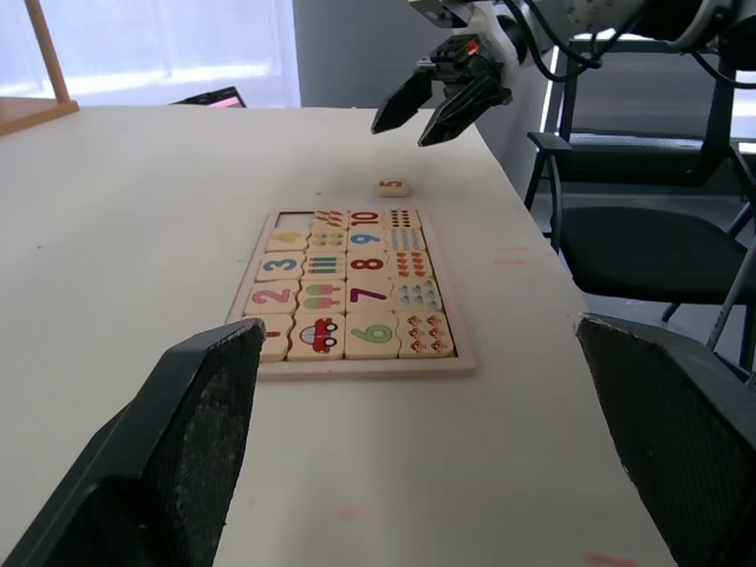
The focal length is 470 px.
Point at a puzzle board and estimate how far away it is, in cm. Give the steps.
Location: (350, 292)
Endpoints: (236, 295), (452, 292)
Size in the image = √((452 - 236)² + (295 - 292)²) = 216 px
Real size ≈ 12.9 cm
Depth = focal length × real size / size in the image = 470 × 12.9 / 216 = 28.1 cm
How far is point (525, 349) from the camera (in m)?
0.243
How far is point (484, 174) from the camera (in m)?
0.473
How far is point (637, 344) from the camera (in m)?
0.081
